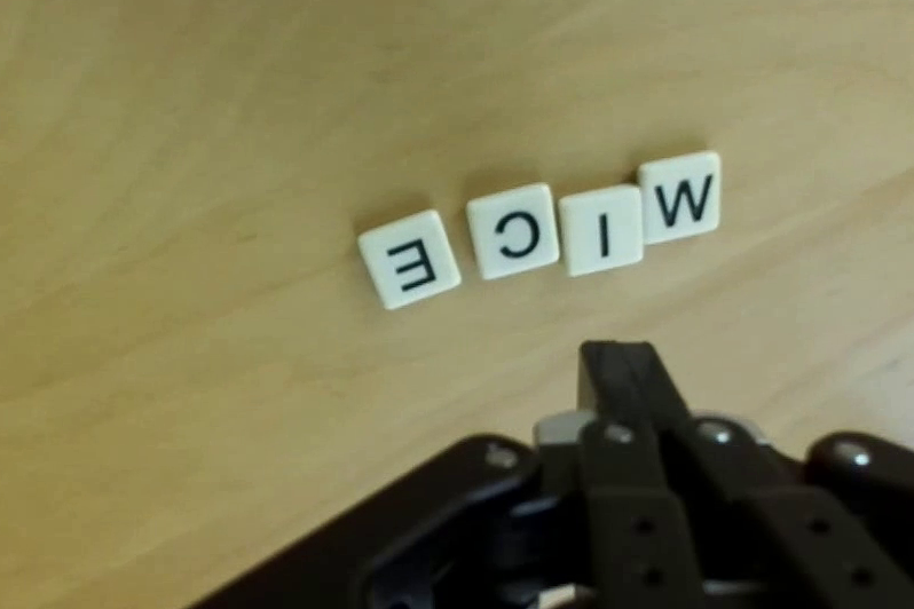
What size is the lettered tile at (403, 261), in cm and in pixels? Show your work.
Physical span ≈ 1.8 cm
Opposite edges: (370, 273), (449, 246)
Apparent span = √((449 - 370)² + (273 - 246)²) = 83 px
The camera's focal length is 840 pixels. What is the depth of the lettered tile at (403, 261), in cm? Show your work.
Distance from the camera = focal length × physical span / apparent span = 840 × 1.8 / 83 = 18.2 cm
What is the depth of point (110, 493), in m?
0.20
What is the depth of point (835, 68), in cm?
18.7
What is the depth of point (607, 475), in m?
0.12
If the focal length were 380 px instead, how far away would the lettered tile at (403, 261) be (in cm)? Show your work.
Distance from the camera = focal length × physical span / apparent span = 380 × 1.8 / 83 = 8.2 cm
